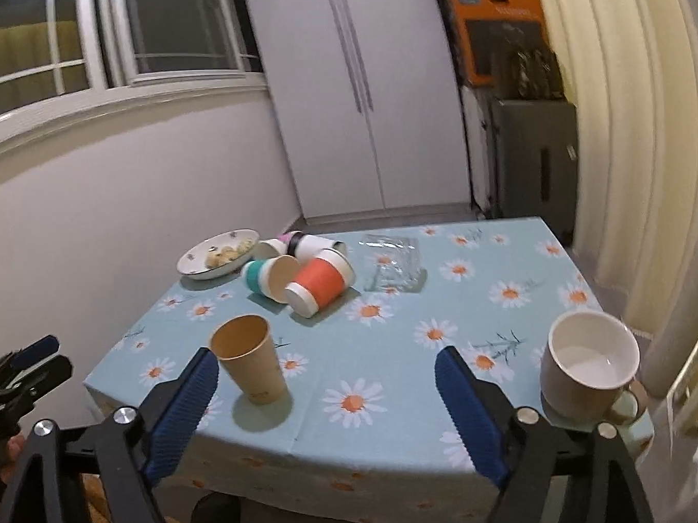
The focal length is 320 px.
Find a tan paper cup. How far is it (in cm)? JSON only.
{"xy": [255, 356], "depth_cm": 29.5}
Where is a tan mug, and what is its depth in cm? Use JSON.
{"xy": [584, 384], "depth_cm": 17.2}
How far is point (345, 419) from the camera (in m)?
0.296
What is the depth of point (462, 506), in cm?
24.7
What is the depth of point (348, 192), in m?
1.796
